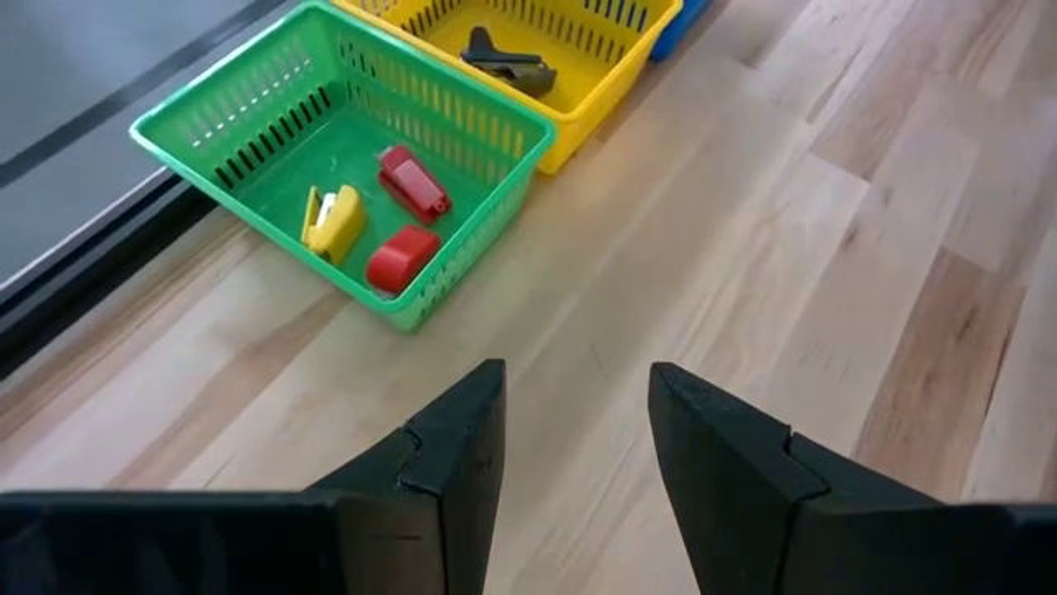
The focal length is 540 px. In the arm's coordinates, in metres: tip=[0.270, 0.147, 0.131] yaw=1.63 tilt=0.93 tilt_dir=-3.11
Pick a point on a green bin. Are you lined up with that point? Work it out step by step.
Green bin: at (248, 123)
Where the gripper would land, going straight down: (546, 521)
Error right in the image ≈ -0.152 m
Error up in the image ≈ 0.177 m
Image right, in the arm's axes = (cos(yaw), sin(yaw)) = (cos(1.63), sin(1.63)) = (-0.059, 0.998)
Image up, in the arm's axes = (-sin(yaw), cos(yaw)) = (-0.998, -0.059)
Move = error right × image right + error up × image up = -0.152 × (-0.059, 0.998) + 0.177 × (-0.998, -0.059) = (-0.168, -0.162) m
Target = tip + move = (0.270, 0.147) + (-0.168, -0.162) = (0.102, -0.015) m
Distance to move = √((-0.168)² + (-0.162)²) = 0.233 m
Lined up (within 0.02 m)? 0.233 ≥ 0.02, so no
